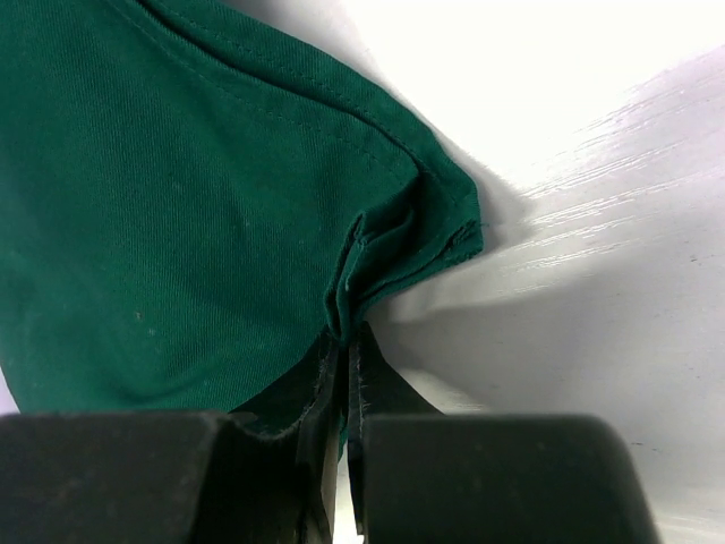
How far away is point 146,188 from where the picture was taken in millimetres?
156

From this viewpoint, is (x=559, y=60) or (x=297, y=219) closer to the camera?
(x=559, y=60)

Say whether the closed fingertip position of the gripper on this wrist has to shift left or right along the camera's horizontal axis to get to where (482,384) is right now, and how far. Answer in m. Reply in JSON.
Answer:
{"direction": "right", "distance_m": 0.040}

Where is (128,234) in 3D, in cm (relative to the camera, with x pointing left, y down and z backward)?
(8.7, -1.5, -16.4)

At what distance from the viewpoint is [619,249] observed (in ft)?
0.323

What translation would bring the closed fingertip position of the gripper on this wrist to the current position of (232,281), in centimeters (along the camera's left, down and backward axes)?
(3.9, -1.7, -0.1)

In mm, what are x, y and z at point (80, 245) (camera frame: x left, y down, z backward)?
(114, -12, -178)

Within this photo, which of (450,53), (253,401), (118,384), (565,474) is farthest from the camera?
(118,384)

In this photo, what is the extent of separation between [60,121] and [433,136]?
142 millimetres

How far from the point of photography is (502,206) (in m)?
0.112

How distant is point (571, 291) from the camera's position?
108mm

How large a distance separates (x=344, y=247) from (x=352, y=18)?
6.2 cm

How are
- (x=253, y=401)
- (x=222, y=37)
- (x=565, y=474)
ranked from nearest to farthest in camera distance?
1. (x=565, y=474)
2. (x=253, y=401)
3. (x=222, y=37)

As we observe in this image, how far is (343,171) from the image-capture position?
0.420 ft

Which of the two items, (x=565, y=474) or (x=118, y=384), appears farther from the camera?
(x=118, y=384)

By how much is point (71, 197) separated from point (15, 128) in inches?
1.43

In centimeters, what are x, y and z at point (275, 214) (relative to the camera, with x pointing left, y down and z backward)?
(2.8, -1.9, -13.9)

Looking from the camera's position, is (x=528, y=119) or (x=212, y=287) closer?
(x=528, y=119)

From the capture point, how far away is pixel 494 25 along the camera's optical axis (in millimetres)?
99

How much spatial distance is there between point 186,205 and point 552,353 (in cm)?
12.3

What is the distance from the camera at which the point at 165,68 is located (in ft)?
0.477

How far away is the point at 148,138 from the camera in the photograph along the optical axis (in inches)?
5.97

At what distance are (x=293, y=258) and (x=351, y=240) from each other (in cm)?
2.3

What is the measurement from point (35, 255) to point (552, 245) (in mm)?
210

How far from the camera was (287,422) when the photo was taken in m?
0.072

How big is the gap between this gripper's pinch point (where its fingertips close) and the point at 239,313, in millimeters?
38

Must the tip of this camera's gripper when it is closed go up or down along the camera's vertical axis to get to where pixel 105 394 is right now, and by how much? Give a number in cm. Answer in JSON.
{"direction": "down", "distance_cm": 3.3}
